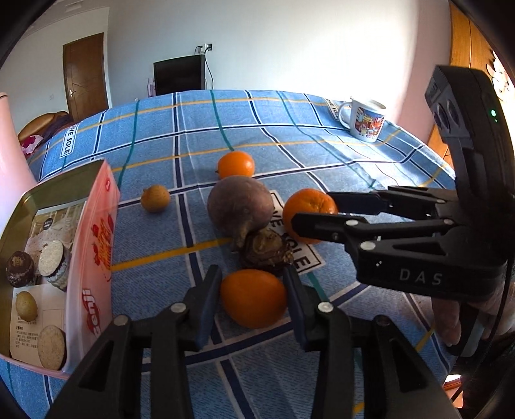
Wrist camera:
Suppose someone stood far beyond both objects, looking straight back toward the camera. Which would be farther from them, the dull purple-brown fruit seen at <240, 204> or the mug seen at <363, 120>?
the dull purple-brown fruit
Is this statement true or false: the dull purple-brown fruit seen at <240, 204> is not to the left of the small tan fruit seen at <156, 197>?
true
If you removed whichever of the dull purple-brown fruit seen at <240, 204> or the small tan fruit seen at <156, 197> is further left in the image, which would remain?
the dull purple-brown fruit
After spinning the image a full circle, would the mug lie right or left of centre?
right
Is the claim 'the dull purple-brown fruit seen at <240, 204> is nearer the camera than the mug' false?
no
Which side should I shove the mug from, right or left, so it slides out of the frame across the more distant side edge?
right
